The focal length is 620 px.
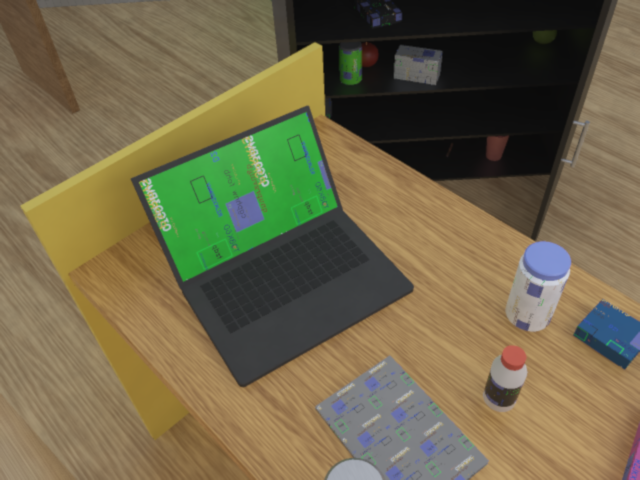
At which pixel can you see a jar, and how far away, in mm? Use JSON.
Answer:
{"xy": [538, 286], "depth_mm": 870}

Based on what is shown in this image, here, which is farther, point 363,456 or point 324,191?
point 324,191

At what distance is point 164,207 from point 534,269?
564mm

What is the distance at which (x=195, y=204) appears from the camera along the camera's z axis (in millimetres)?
1008

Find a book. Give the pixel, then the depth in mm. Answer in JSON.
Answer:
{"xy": [399, 427], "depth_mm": 851}

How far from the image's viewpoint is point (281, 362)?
92.5 centimetres

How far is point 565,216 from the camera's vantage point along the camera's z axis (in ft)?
6.574

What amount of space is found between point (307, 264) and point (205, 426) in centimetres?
31.2

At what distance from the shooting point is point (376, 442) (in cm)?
83.9

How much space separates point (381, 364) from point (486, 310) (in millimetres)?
198

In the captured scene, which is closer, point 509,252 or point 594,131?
point 509,252

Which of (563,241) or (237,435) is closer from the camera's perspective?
(237,435)

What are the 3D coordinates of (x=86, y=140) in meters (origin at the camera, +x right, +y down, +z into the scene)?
(-0.890, -0.379, 2.375)

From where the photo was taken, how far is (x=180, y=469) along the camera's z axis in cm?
150.6

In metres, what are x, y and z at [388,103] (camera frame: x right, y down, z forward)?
(0.234, -0.467, 2.130)

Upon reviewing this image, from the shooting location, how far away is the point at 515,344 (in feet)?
3.087

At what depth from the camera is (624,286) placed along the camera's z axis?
5.937ft

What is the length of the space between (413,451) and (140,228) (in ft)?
2.053

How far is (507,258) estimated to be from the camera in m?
1.053
